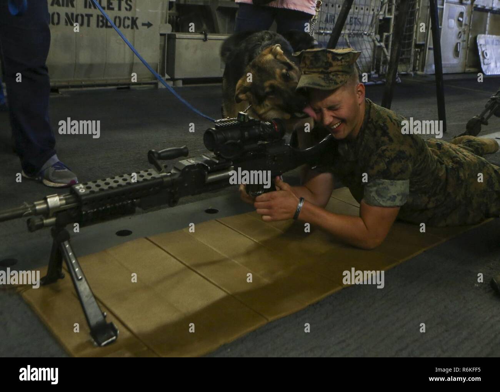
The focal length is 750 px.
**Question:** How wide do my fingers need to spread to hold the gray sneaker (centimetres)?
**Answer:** 9 cm wide.

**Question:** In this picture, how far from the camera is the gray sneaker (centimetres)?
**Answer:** Estimated at 268 cm.

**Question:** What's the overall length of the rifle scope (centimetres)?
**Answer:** 21 cm.

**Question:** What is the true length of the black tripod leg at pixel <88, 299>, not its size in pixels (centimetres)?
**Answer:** Maybe 29 cm.

